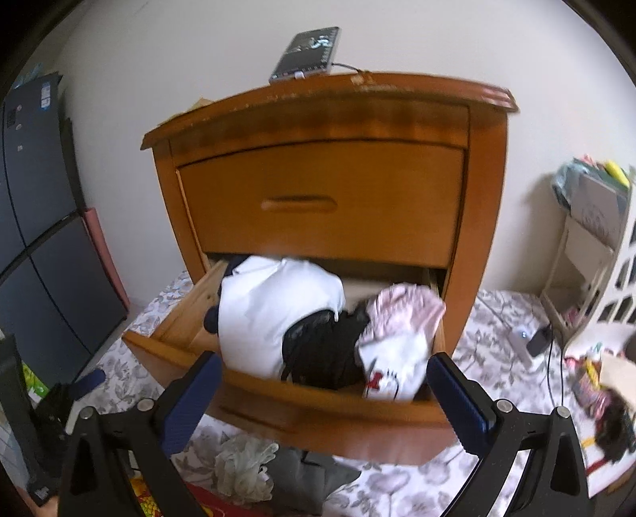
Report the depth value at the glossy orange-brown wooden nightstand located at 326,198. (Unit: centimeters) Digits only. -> 28.8
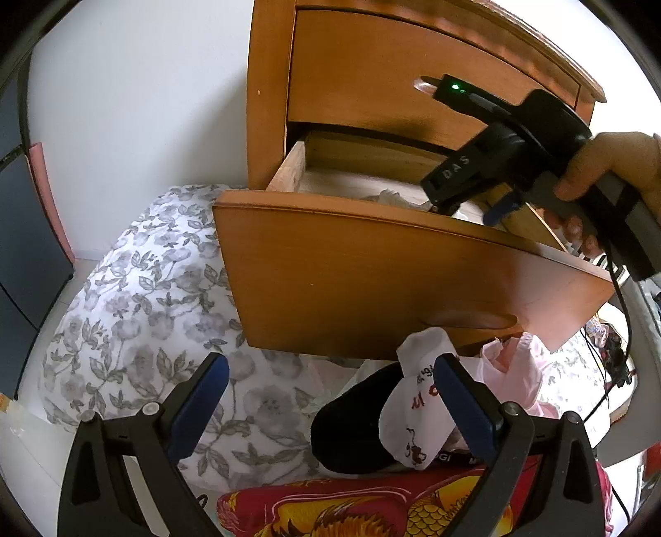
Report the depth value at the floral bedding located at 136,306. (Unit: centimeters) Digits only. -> 36.5
